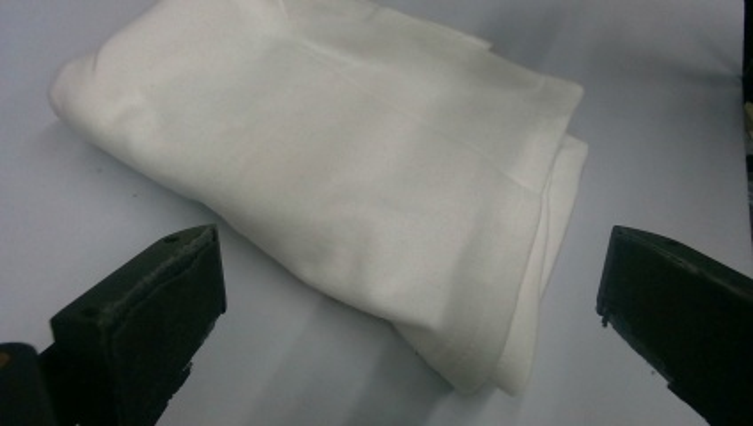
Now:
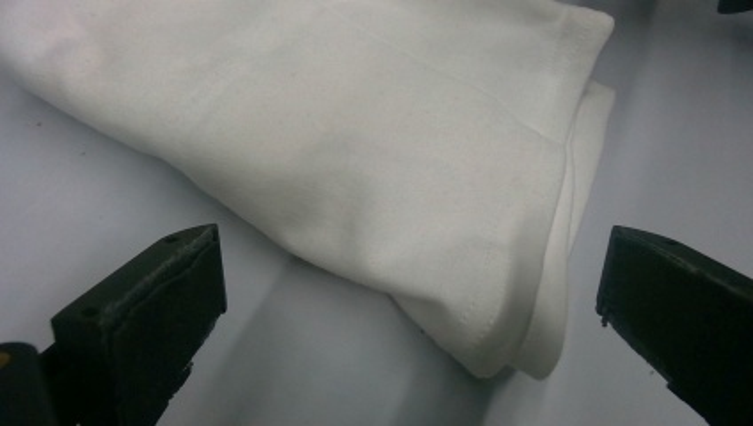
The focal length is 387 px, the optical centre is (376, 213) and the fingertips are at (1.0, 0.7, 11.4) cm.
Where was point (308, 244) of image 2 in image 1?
[322, 278]
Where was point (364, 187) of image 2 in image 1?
[370, 231]
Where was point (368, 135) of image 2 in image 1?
[374, 187]
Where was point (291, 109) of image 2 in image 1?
[311, 165]
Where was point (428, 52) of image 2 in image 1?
[428, 114]
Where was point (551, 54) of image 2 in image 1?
[531, 115]
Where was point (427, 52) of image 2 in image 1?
[426, 114]
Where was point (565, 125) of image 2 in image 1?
[542, 176]
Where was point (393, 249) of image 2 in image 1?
[393, 284]
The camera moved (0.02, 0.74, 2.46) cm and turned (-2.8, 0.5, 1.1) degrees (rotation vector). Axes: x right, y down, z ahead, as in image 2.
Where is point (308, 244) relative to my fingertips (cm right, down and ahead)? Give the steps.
In image 1: (322, 278)
Lens distortion: small
Without the rotation = (322, 278) rotated by (2.8, -0.5, -1.1) degrees = (320, 260)
Parallax in y = 260 − 244 = 16 px
Pixels from centre = 260 − 213 = 47 px
Depth = (focal length × move down − pixels from centre × move ahead) / parallax = (387 × 0.74 − 47 × 2.46) / 16 = (286.38 − 115.62) / 16 = 170.76 / 16 = 10.7 cm
Right of the camera = (x − centre x) × depth / focal length = (308 − 376) × 10.7 / 387 = -1.9 cm
Down from the camera = (y − centre y) × depth / focal length = (244 − 213) × 10.7 / 387 = 0.9 cm
Offset = (right, down, depth) − fingertips = (-1.9, 0.9, 10.7) − (1.0, 0.7, 11.4) = (-2.9, 0.2, -0.7) cm
Between the fingers? maybe
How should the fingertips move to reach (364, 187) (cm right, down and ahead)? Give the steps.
In image 1: (370, 231)
Lens distortion: small
Without the rotation = (370, 231) rotated by (2.8, -0.5, -1.1) degrees = (367, 212)
Parallax in y = 212 − 187 = 25 px
Pixels from centre = 212 − 213 = -1 px
Depth = (focal length × move down − pixels from centre × move ahead) / parallax = (387 × 0.74 − (-1) × 2.46) / 25 = (286.38 − (-2.46)) / 25 = 288.84 / 25 = 11.6 cm
Right of the camera = (x − centre x) × depth / focal length = (364 − 376) × 11.6 / 387 = -0.4 cm
Down from the camera = (y − centre y) × depth / focal length = (187 − 213) × 11.6 / 387 = -0.8 cm
Offset = (right, down, depth) − fingertips = (-0.4, -0.8, 11.6) − (1.0, 0.7, 11.4) = (-1.4, -1.5, 0.2) cm
Between the fingers? maybe
